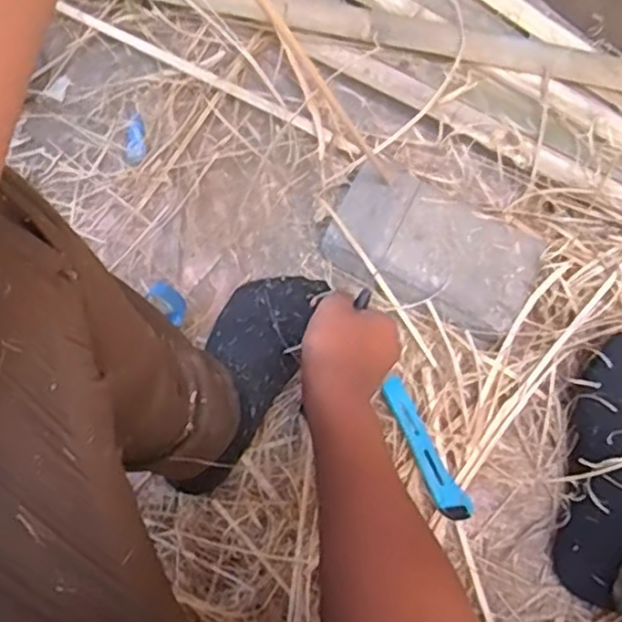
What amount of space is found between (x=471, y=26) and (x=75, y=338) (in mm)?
589

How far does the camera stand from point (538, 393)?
25.95 inches

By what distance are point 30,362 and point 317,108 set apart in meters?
0.515

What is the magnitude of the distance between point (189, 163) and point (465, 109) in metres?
0.302

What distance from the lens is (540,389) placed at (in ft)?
2.163

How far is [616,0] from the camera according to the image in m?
0.684

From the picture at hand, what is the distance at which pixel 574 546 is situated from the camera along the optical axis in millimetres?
603

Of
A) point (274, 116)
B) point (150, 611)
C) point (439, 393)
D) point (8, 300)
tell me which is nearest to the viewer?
point (8, 300)

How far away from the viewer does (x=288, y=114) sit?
28.18 inches

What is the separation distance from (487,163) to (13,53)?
0.596m

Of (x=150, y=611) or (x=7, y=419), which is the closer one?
(x=7, y=419)

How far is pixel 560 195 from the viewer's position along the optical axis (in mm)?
691

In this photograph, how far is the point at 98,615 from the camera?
0.285 meters

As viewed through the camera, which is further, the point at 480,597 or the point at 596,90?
the point at 596,90

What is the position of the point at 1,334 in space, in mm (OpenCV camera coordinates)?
(-115, 9, 247)

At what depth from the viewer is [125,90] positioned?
748mm

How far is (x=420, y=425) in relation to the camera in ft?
2.055

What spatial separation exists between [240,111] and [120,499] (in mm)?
533

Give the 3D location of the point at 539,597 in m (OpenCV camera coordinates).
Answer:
(0.220, 0.276, 0.643)

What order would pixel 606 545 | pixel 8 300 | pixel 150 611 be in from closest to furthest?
pixel 8 300, pixel 150 611, pixel 606 545

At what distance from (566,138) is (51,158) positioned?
21.68 inches

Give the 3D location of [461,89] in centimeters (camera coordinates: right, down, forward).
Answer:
(16.0, -23.6, 71.3)

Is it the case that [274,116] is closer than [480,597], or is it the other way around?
[480,597]
